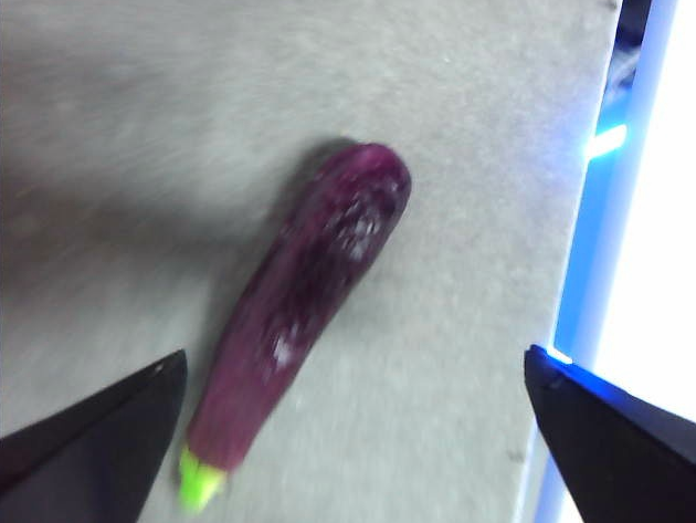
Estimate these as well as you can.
Of the spot at pixel (356, 31) and the spot at pixel (362, 192), the more remote from the camera is the spot at pixel (356, 31).
The distance from the spot at pixel (193, 135) to the spot at pixel (362, 192) is 8.4 cm.
From where the picture was taken, the spot at pixel (663, 386) is about 25.1 cm away.
Relative to the camera, the spot at pixel (193, 135) sits at a depth of 22.5 cm.
The depth of the spot at pixel (192, 222) is 22.6 cm.
Measured point to point, the spot at pixel (537, 331) and the spot at pixel (663, 386) are 7.5 cm apart.
From where the picture was taken, the spot at pixel (537, 331) is about 24.0 cm away.
Relative to the camera, the spot at pixel (51, 217) sits at a depth of 22.0 cm.
